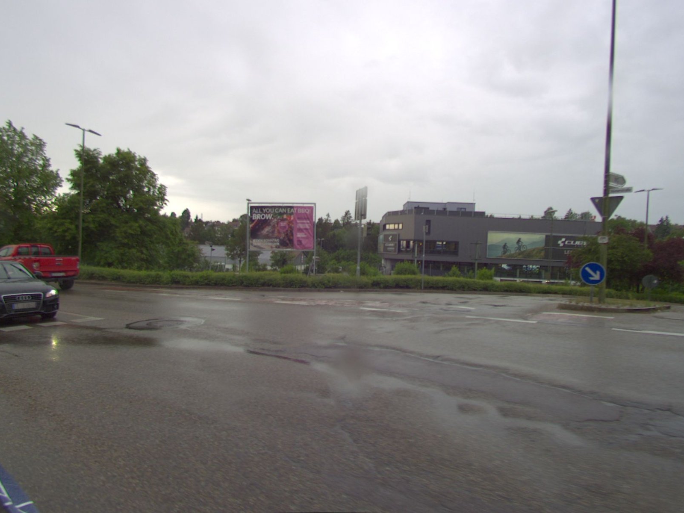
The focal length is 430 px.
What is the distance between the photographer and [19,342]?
9.13m

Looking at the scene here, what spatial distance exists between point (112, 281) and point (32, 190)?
13861mm

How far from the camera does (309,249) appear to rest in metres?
19.9

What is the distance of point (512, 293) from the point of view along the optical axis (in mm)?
24002

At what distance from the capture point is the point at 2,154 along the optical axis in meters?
27.7

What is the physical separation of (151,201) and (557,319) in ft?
74.0

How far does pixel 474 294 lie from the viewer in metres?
21.4

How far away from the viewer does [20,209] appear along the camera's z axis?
26254 millimetres

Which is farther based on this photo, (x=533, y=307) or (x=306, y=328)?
(x=306, y=328)

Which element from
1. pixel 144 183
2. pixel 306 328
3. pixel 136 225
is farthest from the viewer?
pixel 144 183

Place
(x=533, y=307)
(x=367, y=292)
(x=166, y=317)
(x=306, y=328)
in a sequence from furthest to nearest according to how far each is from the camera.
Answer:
(x=306, y=328) > (x=367, y=292) > (x=533, y=307) > (x=166, y=317)

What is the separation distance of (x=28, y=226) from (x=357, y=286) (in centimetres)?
2189

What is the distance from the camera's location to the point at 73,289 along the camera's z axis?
17188 millimetres

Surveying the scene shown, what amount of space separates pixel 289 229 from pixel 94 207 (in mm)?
13211

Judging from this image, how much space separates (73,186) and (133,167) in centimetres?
410

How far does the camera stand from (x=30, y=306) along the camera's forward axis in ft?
30.4

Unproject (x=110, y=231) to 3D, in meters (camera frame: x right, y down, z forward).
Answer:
(-13.48, -1.43, 24.43)

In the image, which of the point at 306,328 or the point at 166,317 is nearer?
the point at 166,317

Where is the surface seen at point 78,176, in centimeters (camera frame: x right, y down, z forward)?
(-1558, -459, 2464)

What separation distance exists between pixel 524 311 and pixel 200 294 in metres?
11.7

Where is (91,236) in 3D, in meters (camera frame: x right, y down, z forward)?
(-14.91, -1.17, 24.86)

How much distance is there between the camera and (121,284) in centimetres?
2049

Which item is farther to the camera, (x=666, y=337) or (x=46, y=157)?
(x=46, y=157)
